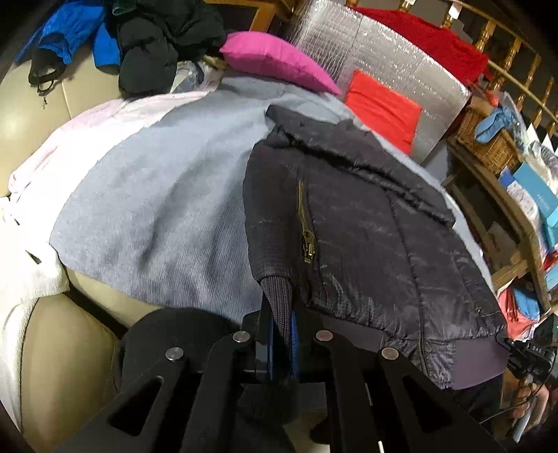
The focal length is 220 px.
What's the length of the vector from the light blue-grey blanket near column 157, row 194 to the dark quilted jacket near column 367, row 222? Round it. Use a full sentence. In the real scene, the light blue-grey blanket near column 157, row 194 and the dark quilted jacket near column 367, row 222 are separated by 26 centimetres, point to point.
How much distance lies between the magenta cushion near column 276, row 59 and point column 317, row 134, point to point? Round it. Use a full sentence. Taking depth into account, the magenta cushion near column 276, row 59 and point column 317, row 134 are 31 centimetres apart.
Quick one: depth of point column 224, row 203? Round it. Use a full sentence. The depth of point column 224, row 203 is 22 centimetres.
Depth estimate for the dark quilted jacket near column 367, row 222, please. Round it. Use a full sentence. The dark quilted jacket near column 367, row 222 has a depth from the camera of 27 centimetres.
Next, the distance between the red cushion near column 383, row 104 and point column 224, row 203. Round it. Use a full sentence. Measured in 3D, the distance from the red cushion near column 383, row 104 to point column 224, row 203 is 96 centimetres.
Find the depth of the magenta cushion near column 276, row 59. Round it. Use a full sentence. The camera sees the magenta cushion near column 276, row 59 at a depth of 43 centimetres.
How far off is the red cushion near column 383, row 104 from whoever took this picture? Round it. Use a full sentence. The red cushion near column 383, row 104 is at a depth of 76 centimetres.
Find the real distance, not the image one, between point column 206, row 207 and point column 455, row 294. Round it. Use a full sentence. Point column 206, row 207 and point column 455, row 294 sit about 37 centimetres from each other.
